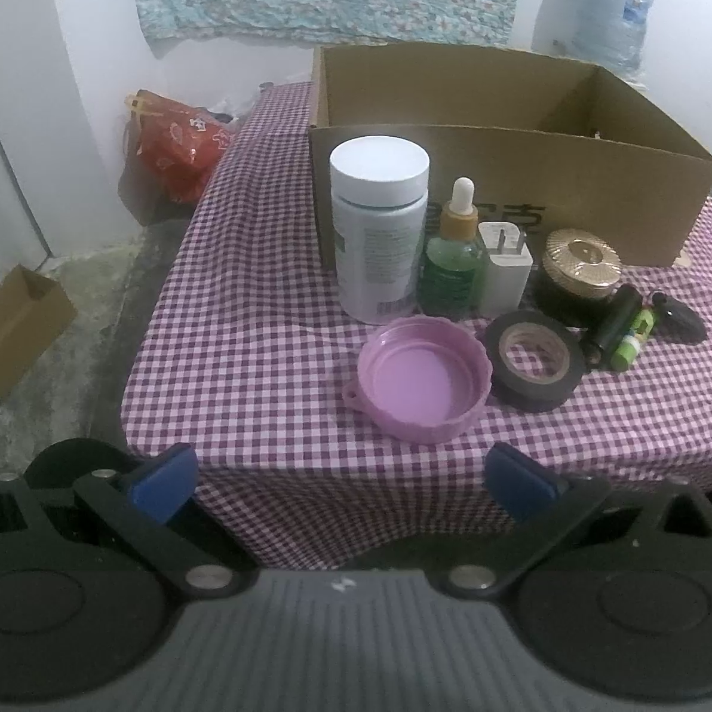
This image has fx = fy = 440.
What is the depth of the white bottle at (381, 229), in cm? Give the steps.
Actual size ≈ 5.0 cm
Opposite edges: (333, 229), (424, 229)
Size in pixels = 424 - 333 = 91 px
Depth = focal length · actual size / size in pixels = 440 · 5.0 / 91 = 24.2 cm
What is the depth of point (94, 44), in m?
0.781
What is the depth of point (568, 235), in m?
0.267
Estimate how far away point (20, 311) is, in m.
0.930
